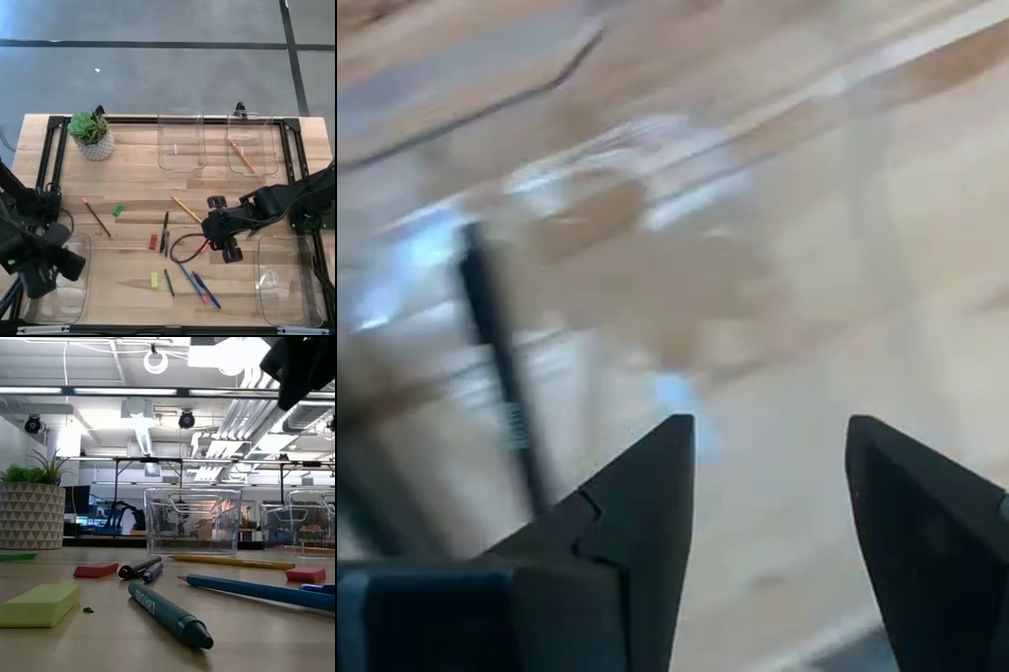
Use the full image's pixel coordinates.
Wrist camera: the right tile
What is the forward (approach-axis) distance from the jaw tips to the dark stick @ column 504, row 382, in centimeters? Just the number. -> 11
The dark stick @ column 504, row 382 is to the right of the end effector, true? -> No
